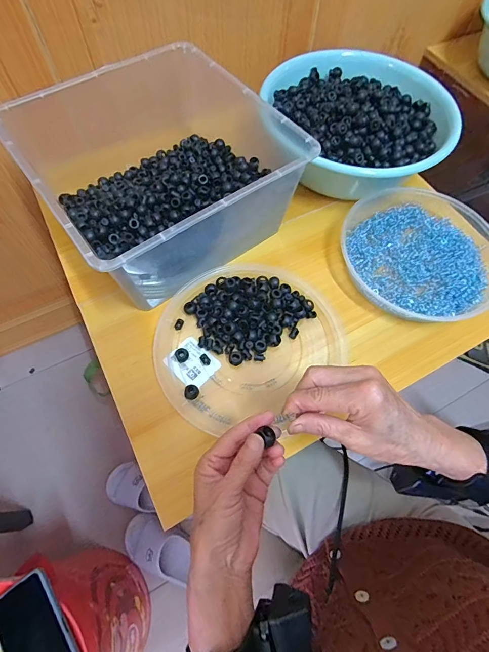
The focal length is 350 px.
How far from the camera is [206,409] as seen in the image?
0.409 meters

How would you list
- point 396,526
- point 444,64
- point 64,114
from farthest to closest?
1. point 444,64
2. point 64,114
3. point 396,526

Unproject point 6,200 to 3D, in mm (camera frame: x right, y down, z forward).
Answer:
(-424, -223, 614)

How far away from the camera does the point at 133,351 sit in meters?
0.448

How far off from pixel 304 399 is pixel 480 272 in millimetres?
380

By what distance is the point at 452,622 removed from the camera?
22.6 cm

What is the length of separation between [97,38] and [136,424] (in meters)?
0.532

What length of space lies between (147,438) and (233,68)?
0.617m

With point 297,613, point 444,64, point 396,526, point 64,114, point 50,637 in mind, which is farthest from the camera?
point 444,64

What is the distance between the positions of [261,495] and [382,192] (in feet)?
1.570

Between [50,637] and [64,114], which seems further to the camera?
[64,114]

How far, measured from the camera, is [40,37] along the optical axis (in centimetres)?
45.7

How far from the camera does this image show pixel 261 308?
1.499ft

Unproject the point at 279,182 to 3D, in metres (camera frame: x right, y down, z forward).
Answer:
(0.045, -0.184, 0.443)

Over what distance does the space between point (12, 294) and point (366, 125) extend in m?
0.821

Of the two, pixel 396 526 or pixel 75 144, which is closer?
pixel 396 526

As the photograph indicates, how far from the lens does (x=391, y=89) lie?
0.594 meters

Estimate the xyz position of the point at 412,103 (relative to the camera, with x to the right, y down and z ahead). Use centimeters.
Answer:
(28.1, -37.3, 57.8)

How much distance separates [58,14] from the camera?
0.446 meters

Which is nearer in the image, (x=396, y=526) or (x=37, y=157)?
(x=396, y=526)

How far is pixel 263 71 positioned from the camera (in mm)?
629

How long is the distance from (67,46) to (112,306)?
367 millimetres

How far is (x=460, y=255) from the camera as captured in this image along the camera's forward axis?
0.506 metres
